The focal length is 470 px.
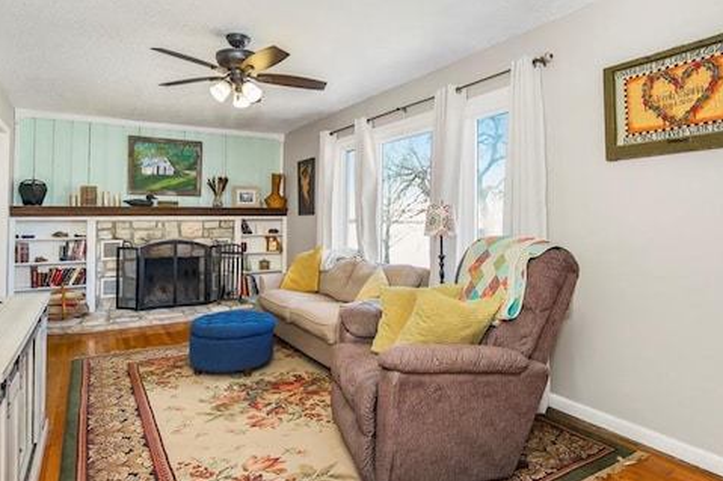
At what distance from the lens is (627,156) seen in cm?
265

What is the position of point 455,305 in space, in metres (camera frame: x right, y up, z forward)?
(0.47, -0.32, 2.37)

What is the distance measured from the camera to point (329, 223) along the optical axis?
5.46 m

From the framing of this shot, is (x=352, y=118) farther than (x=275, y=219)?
No

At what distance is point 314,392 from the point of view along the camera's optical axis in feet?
10.8

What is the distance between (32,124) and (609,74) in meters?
6.04

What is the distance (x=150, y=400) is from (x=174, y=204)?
11.9 ft

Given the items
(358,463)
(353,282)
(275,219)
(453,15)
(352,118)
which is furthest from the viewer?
(275,219)

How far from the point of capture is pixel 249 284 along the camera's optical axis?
6617 mm

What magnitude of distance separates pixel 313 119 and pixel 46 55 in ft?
9.90

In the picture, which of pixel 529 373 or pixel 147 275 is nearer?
pixel 529 373

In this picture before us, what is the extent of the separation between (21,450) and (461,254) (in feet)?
9.77

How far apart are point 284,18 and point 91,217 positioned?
13.2ft

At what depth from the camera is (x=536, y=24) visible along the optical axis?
10.1 ft

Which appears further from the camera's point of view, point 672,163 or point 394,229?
point 394,229

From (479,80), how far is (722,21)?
153cm

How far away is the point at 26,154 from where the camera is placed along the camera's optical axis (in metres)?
5.45

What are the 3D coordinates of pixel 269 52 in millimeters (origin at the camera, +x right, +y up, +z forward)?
(-569, 1165, 2837)

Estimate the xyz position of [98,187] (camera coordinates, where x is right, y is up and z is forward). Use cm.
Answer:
(-333, 67, 585)

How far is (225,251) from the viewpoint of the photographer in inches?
254

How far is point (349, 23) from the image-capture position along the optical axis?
3.03 meters

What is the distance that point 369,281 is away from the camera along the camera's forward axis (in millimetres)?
3763

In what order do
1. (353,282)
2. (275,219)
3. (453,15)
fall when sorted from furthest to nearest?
1. (275,219)
2. (353,282)
3. (453,15)
